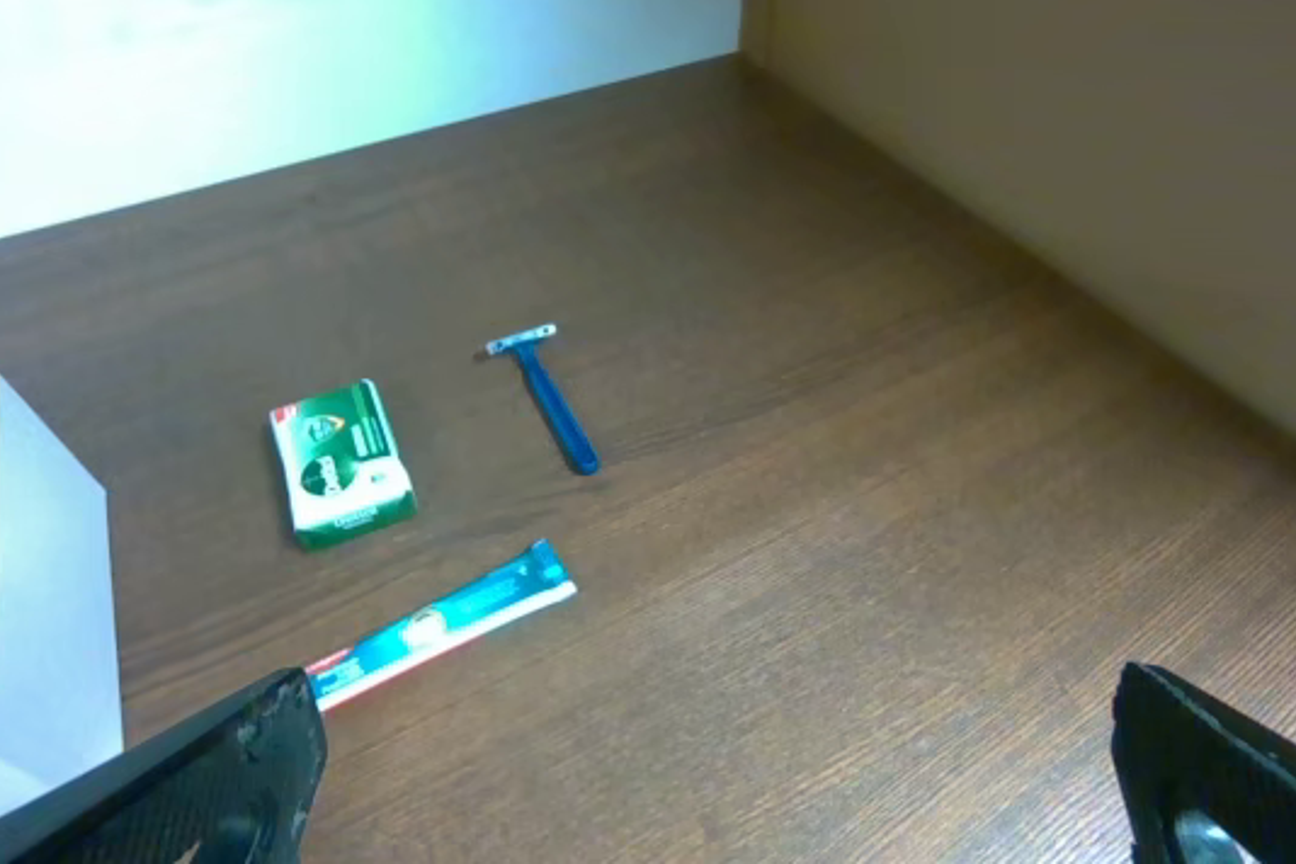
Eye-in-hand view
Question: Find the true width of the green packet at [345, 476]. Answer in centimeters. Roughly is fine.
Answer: around 5 centimetres

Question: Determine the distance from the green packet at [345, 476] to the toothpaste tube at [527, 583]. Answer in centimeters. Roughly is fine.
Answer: around 11 centimetres

